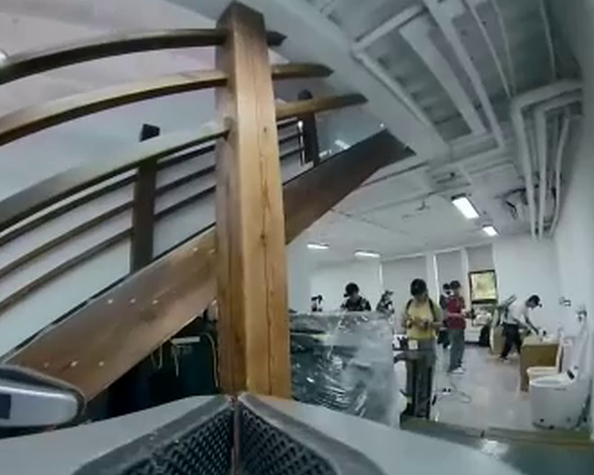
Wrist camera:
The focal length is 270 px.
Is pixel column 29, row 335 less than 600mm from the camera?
No.
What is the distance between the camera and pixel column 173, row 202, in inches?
77.9in.
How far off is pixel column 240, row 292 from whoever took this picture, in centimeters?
67.9cm.
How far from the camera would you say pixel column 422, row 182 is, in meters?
2.887m.
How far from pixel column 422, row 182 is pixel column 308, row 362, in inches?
95.6in.
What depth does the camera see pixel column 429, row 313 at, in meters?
2.857m.
